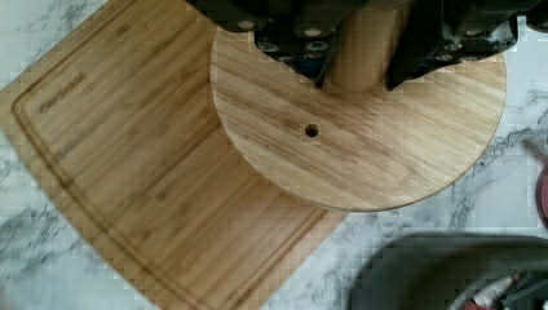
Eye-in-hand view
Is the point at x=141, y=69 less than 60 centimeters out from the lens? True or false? true
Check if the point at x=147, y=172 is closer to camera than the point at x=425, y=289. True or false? false
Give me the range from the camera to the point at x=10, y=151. The camera is 36.3 centimeters from the point at x=10, y=151.
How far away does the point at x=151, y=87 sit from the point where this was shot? Depth: 35.9 centimeters.
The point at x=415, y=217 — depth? The point at x=415, y=217 sits about 36.7 centimeters away.
